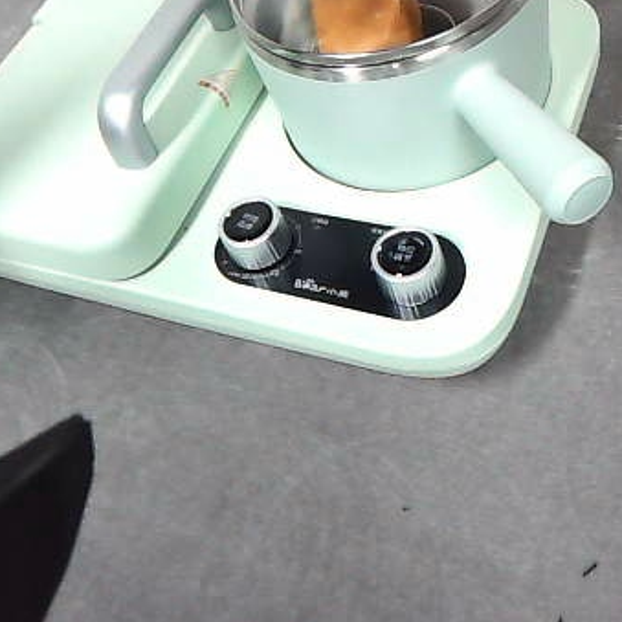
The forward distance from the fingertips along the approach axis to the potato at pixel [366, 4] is 30.9 centimeters.
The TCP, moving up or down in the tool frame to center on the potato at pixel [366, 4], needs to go 3.4 centimeters up.
